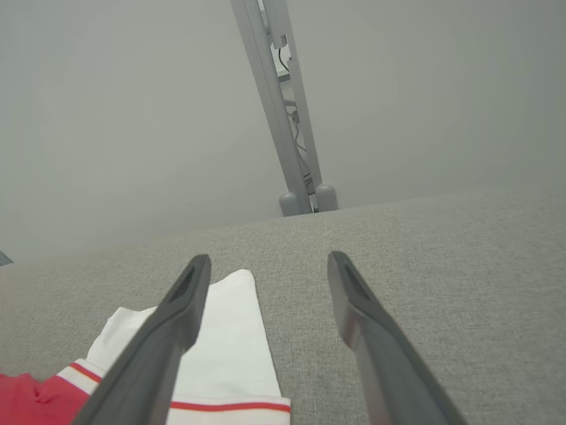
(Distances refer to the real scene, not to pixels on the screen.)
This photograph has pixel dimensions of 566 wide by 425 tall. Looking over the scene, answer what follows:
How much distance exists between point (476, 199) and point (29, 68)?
706 mm

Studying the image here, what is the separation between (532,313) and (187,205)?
58.3 centimetres

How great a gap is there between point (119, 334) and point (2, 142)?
643mm

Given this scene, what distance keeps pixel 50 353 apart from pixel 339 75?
48.8 centimetres

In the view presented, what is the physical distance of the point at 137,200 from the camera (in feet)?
2.088

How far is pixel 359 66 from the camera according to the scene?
1.421 ft

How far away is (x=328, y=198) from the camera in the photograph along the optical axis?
1.892ft

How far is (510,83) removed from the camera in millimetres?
418

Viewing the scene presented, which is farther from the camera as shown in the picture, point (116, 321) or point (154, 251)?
point (154, 251)

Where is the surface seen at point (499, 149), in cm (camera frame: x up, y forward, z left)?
(10.2, 47.6, -34.6)

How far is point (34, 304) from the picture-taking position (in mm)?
313

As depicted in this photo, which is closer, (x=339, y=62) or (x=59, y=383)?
(x=59, y=383)

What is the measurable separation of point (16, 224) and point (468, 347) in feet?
3.333

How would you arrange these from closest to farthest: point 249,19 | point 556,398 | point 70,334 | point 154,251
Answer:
point 556,398, point 70,334, point 154,251, point 249,19

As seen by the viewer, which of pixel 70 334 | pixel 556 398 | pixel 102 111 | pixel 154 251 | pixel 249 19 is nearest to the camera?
pixel 556 398

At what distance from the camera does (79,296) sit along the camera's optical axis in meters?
0.299

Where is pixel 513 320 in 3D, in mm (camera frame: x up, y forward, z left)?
(-61, 168, -131)

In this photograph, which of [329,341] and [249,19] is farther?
[249,19]

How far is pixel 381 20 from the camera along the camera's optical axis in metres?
0.396

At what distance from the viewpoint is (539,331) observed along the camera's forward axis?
6.27 inches

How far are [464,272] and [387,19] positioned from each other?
360 millimetres

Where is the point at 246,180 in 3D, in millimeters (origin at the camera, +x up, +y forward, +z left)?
(63, 571, 74)

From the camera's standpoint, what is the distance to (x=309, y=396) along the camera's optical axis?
15.9 centimetres
